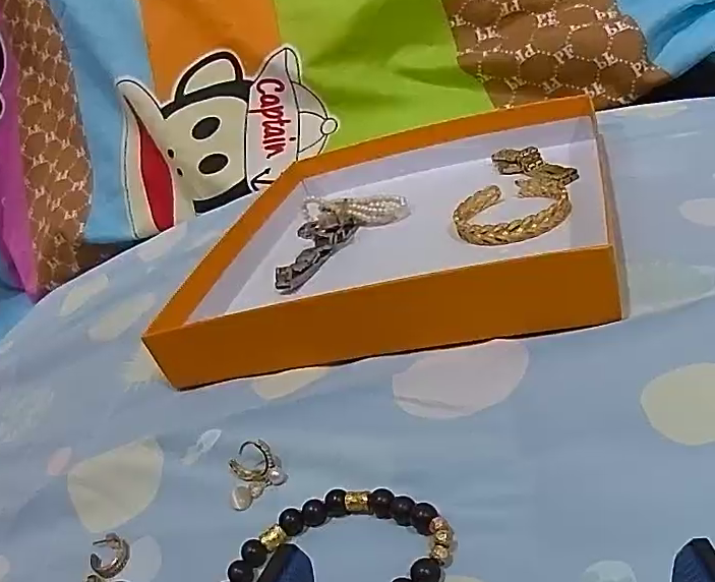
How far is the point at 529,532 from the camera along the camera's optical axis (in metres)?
0.15

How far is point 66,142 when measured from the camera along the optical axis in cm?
65.1

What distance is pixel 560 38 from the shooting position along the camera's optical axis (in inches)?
17.63

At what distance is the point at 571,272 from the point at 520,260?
18mm

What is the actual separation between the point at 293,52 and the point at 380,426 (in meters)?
0.43

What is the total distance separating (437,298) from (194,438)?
0.370ft

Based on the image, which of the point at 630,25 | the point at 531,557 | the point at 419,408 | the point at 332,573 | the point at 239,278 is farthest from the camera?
the point at 630,25

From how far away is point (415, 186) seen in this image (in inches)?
15.63

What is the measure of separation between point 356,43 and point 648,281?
1.302ft

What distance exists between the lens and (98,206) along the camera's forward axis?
0.61m

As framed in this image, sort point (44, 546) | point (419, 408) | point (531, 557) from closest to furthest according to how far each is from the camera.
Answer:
point (531, 557) → point (419, 408) → point (44, 546)

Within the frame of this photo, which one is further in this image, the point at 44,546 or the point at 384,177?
the point at 384,177

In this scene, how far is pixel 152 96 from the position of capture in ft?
1.82

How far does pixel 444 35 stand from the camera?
0.52 meters

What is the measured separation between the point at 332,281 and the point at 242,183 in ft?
0.84

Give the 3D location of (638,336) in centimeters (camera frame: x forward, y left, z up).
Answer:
(20.2, -9.6, -1.4)

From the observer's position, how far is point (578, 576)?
0.14 meters

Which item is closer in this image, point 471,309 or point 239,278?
point 471,309

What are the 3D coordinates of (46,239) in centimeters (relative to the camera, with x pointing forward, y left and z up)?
(63.9, 34.7, 6.8)

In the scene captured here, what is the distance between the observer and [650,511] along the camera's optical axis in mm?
142

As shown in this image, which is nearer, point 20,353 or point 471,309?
point 471,309

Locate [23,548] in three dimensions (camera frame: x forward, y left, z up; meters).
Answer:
(0.241, 0.158, -0.106)

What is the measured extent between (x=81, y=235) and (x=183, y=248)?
0.21 meters
